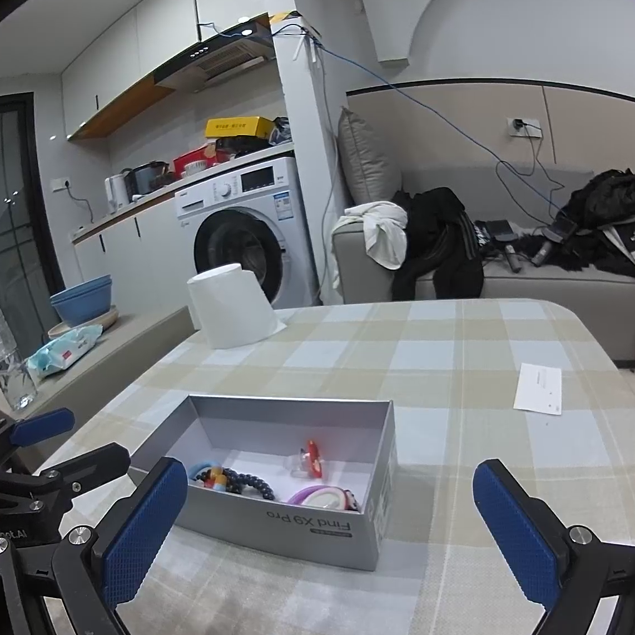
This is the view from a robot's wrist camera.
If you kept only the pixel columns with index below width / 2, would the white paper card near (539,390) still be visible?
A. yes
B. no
B

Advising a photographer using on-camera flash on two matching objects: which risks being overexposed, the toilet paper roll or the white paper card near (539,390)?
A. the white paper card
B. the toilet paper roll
A

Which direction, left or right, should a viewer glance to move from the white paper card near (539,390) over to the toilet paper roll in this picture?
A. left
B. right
A

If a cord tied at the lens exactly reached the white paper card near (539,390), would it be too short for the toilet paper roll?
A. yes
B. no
A

